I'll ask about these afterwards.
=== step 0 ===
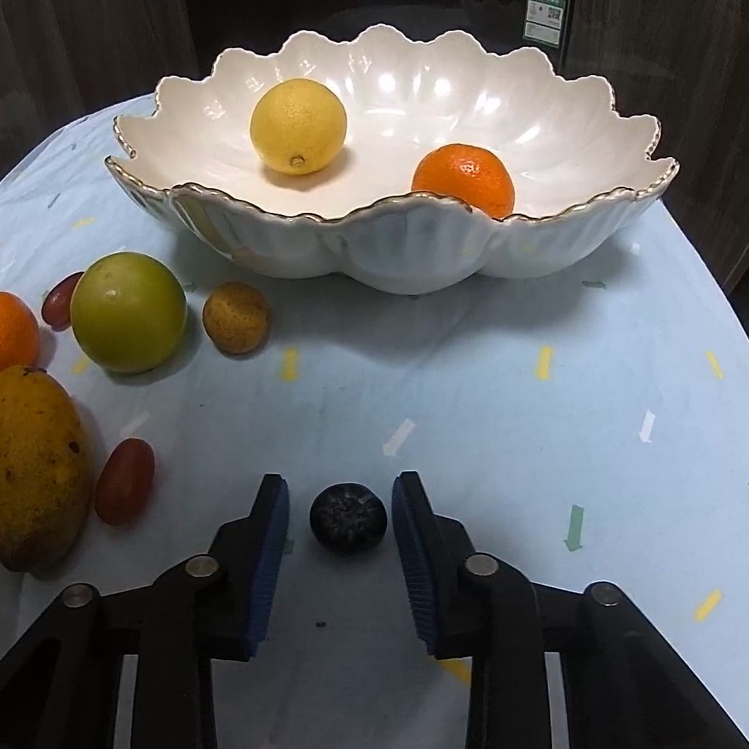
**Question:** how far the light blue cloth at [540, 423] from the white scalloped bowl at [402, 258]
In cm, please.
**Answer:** 7.4

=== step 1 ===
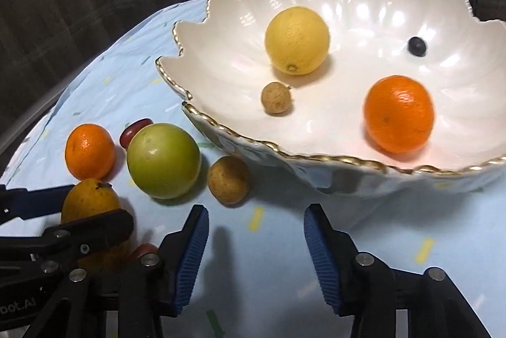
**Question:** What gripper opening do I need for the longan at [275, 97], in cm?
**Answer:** 2.1

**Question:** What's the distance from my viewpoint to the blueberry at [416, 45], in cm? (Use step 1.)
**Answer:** 19.6

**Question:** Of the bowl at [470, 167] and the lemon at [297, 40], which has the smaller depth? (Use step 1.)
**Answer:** bowl

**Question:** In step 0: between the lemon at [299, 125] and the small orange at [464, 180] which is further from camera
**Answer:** lemon

